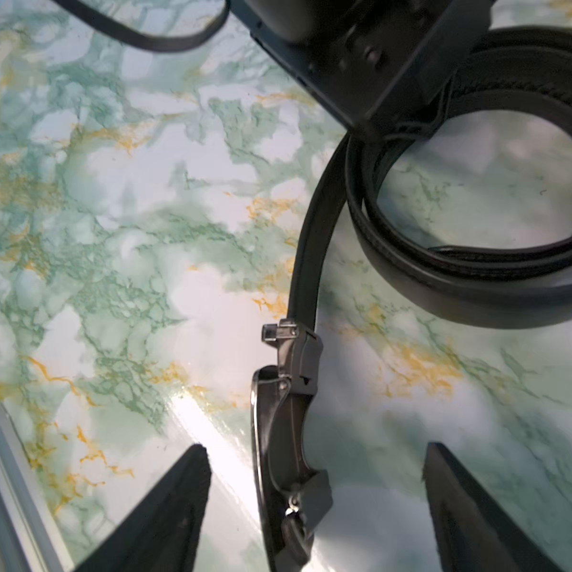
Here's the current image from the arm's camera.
Along the gripper's pointing direction, would the dark metal buckle seen at [295, 491] lie beyond a 0.85 inches advance? no
Relative to the gripper's current aim, how far over and up or down is the dark metal buckle seen at [295, 491]? Roughly is fine. Use a full sentence. In the wrist camera view, aligning the jaws with the dark metal buckle seen at [295, 491] takes a move of 0 inches left and 1 inch down.
